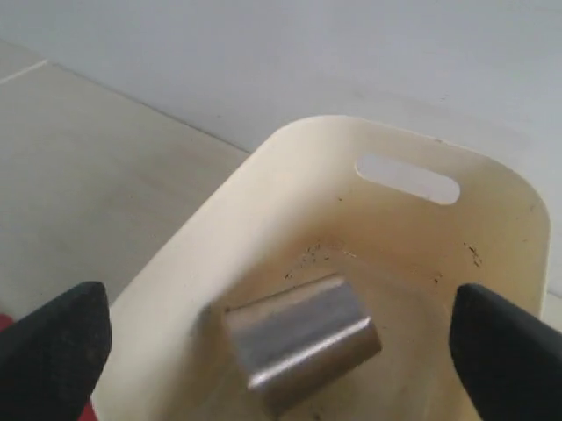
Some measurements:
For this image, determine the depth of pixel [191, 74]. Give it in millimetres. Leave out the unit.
492
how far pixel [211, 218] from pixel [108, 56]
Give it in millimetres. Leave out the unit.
415
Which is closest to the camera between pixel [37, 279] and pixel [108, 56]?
pixel [37, 279]
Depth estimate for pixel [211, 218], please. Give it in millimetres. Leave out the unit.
258
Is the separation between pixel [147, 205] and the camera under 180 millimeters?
no
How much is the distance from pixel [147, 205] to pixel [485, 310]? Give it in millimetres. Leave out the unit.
393
